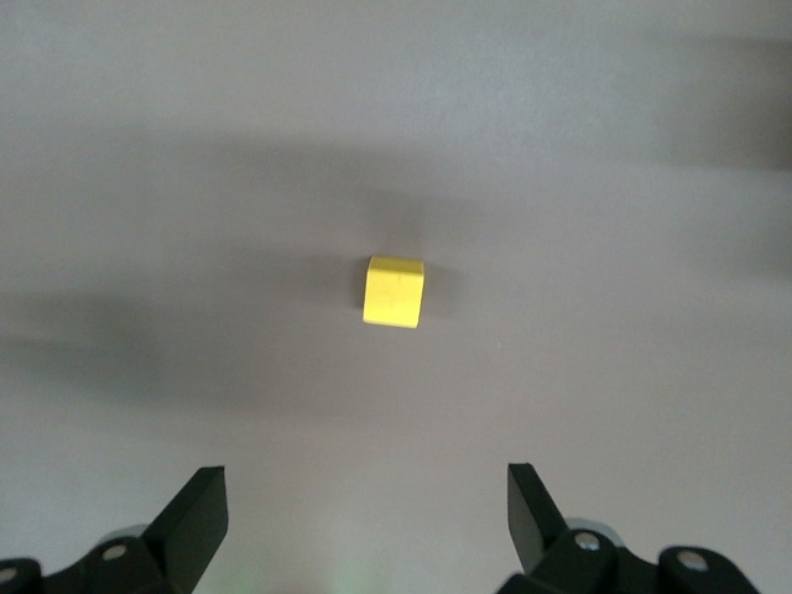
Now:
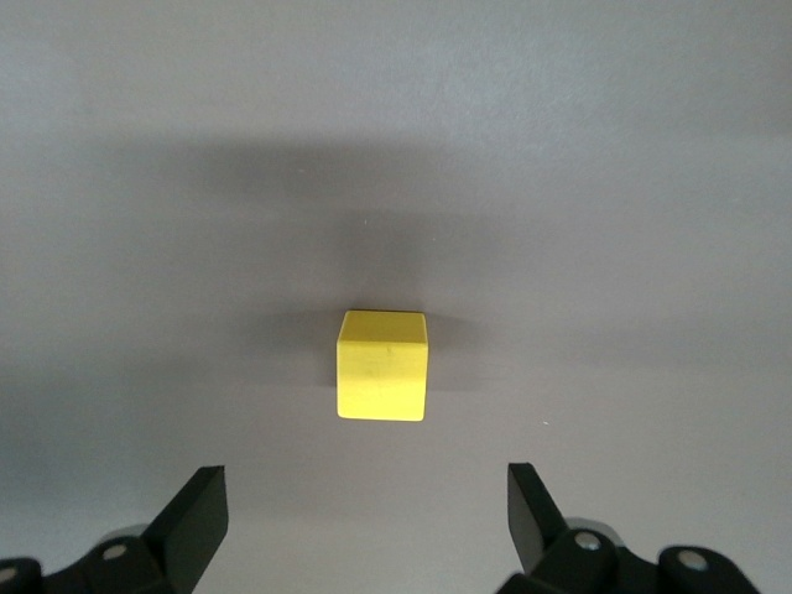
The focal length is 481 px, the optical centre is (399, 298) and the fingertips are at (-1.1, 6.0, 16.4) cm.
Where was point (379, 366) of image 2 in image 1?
[392, 288]
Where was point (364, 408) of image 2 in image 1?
[379, 315]
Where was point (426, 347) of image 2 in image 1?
[423, 277]
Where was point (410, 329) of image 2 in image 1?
[414, 266]
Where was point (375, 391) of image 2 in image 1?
[388, 304]
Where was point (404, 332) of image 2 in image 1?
[410, 267]
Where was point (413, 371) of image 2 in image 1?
[414, 294]
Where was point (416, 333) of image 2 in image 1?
[418, 269]
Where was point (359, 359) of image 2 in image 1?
[379, 282]
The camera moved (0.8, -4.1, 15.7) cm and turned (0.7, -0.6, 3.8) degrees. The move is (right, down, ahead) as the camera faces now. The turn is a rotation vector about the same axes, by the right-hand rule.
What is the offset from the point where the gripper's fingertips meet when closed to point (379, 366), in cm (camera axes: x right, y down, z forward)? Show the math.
In image 1: (392, 288)
Lens distortion: small
Without the rotation = (392, 288) rotated by (-0.7, 0.6, -3.8) degrees = (397, 294)
Parallax in y = 294 - 366 = -72 px
Pixels from centre = 294 - 298 = -4 px
Depth = (focal length · move down - pixels from centre · move ahead) / parallax = (481 · (-4.1) - (-4) · 15.7) / (-72) = (-1972.1 - (-62.8)) / (-72) = -1909.3 / (-72) = 26.5 cm
Right of the camera = (x - centre x) · depth / focal length = (379 - 399) · 26.5 / 481 = -1.1 cm
Down from the camera = (y - centre y) · depth / focal length = (366 - 298) · 26.5 / 481 = 3.7 cm
Offset = (right, down, depth) - fingertips = (-1.1, 3.7, 26.5) - (-1.1, 6.0, 16.4) = (0.0, -2.3, 10.1) cm
Between the fingers? no
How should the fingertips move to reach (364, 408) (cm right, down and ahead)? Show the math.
In image 1: (379, 315)
Lens distortion: small
Without the rotation = (379, 315) rotated by (-0.7, 0.6, -3.8) degrees = (385, 322)
Parallax in y = 322 - 408 = -86 px
Pixels from centre = 322 - 298 = 24 px
Depth = (focal length · move down - pixels from centre · move ahead) / parallax = (481 · (-4.1) - 24 · 15.7) / (-86) = (-1972.1 - 376.8) / (-86) = -2348.9 / (-86) = 27.3 cm
Right of the camera = (x - centre x) · depth / focal length = (364 - 399) · 27.3 / 481 = -2.0 cm
Down from the camera = (y - centre y) · depth / focal length = (408 - 298) · 27.3 / 481 = 6.2 cm
Offset = (right, down, depth) - fingertips = (-2.0, 6.2, 27.3) - (-1.1, 6.0, 16.4) = (-0.9, 0.2, 10.9) cm
Between the fingers? no
